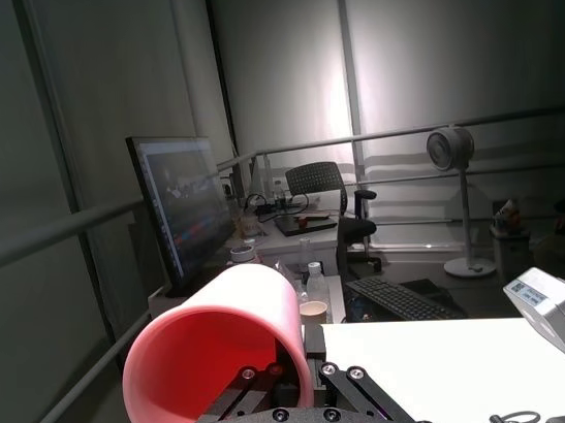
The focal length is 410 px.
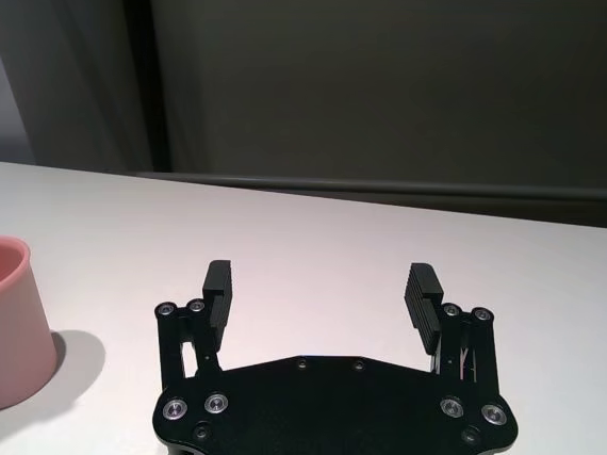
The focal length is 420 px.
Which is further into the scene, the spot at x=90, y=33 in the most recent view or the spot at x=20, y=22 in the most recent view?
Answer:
the spot at x=90, y=33 in the most recent view
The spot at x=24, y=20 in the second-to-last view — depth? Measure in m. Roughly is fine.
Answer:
~1.1 m
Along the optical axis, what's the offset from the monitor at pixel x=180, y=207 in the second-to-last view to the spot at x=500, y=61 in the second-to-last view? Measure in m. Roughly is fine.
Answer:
~1.5 m
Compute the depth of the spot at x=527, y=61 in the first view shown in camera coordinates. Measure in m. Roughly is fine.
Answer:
~2.5 m
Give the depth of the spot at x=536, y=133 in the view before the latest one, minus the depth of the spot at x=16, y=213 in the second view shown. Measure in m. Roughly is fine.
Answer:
2.2 m
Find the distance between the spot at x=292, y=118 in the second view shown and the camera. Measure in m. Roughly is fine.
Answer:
~0.9 m
